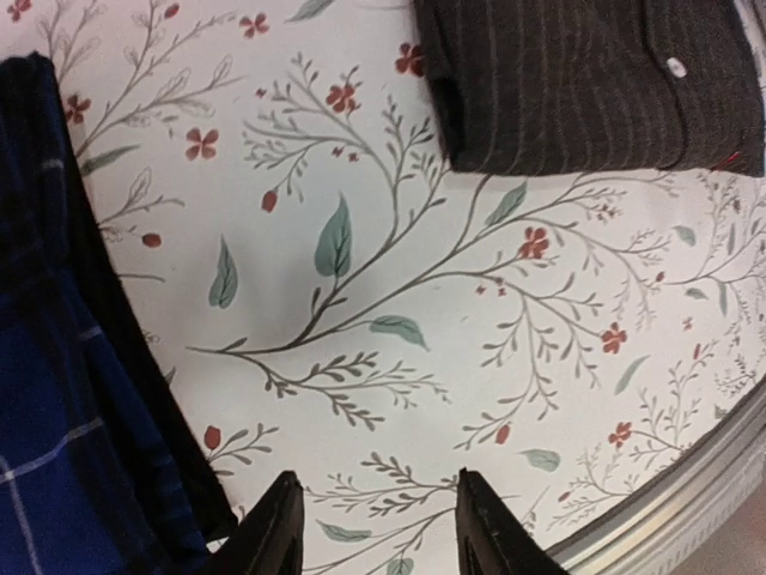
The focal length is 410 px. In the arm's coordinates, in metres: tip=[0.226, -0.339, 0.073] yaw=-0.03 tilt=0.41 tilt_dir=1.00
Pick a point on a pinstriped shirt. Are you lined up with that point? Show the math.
Pinstriped shirt: at (548, 86)
Going straight down, the gripper lands at: (343, 391)
Gap right in the picture ≈ 0.070 m
Gap up in the picture ≈ 0.119 m
Picture right, in the arm's axes = (cos(yaw), sin(yaw)) = (cos(-0.03), sin(-0.03)) = (1.000, -0.030)
Picture up, in the arm's axes = (-sin(yaw), cos(yaw)) = (0.030, 1.000)
Move = gap right × picture right + gap up × picture up = 0.070 × (1.000, -0.030) + 0.119 × (0.030, 1.000) = (0.074, 0.117) m
Goal = tip + move = (0.226, -0.339) + (0.074, 0.117) = (0.300, -0.222) m
Distance to move = √(0.074² + 0.117²) = 0.138 m
Lined up (within 0.02 m)? 0.138 ≥ 0.02, so no
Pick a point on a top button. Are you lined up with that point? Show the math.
Top button: at (676, 68)
Going straight down, the gripper lands at: (343, 391)
Gap right in the picture ≈ 0.157 m
Gap up in the picture ≈ 0.150 m
Picture right, in the arm's axes = (cos(yaw), sin(yaw)) = (cos(-0.03), sin(-0.03)) = (1.000, -0.030)
Picture up, in the arm's axes = (-sin(yaw), cos(yaw)) = (0.030, 1.000)
Move = gap right × picture right + gap up × picture up = 0.157 × (1.000, -0.030) + 0.150 × (0.030, 1.000) = (0.162, 0.145) m
Goal = tip + move = (0.226, -0.339) + (0.162, 0.145) = (0.388, -0.194) m
Distance to move = √(0.162² + 0.145²) = 0.217 m
Lined up (within 0.02 m)? 0.217 ≥ 0.02, so no
